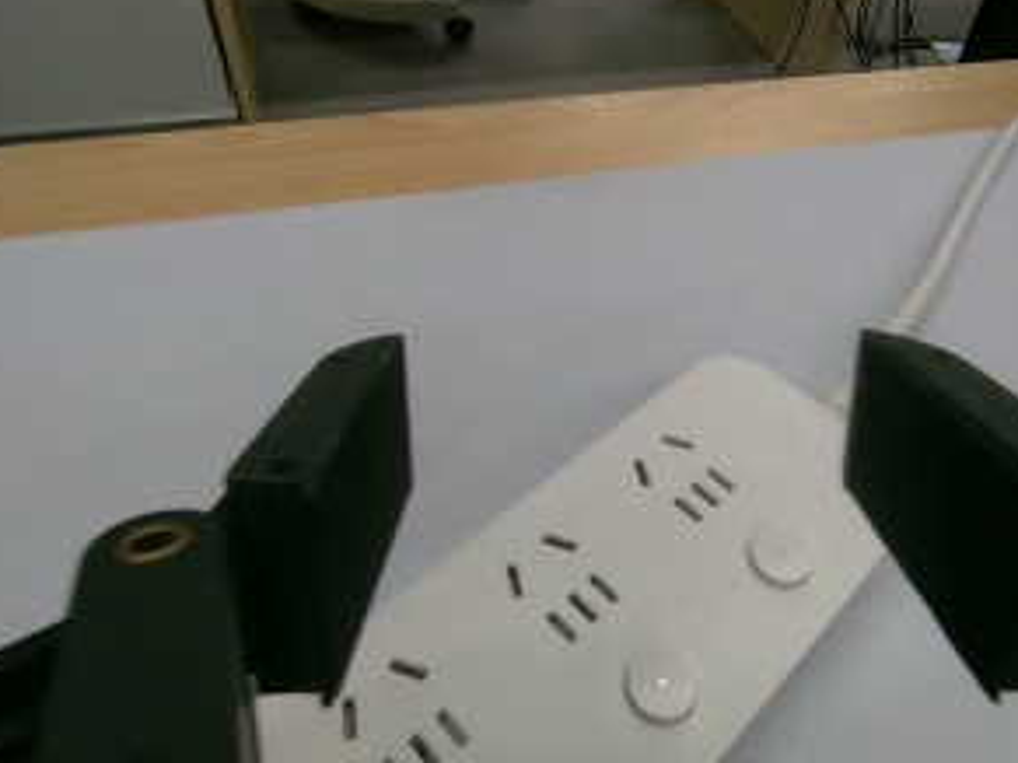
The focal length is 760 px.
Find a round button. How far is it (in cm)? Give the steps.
Pixel: (659, 673)
Opposite edges: (627, 687), (697, 687)
Apparent span = 697 - 627 = 70 px
Real span: about 1.4 cm
Depth = focal length * real span / apparent span = 760 * 1.4 / 70 = 15.2 cm
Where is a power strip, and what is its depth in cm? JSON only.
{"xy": [596, 638], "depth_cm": 15.7}
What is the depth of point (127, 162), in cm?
33.5
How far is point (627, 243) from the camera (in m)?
0.291
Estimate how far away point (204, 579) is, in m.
0.061
